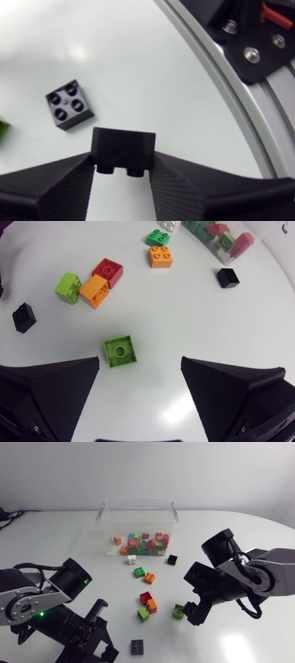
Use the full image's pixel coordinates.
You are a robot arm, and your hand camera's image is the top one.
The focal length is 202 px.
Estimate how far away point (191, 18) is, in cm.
15.9
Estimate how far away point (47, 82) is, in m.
0.196
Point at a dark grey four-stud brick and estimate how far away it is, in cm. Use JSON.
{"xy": [69, 103], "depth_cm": 16.4}
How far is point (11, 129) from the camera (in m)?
0.183
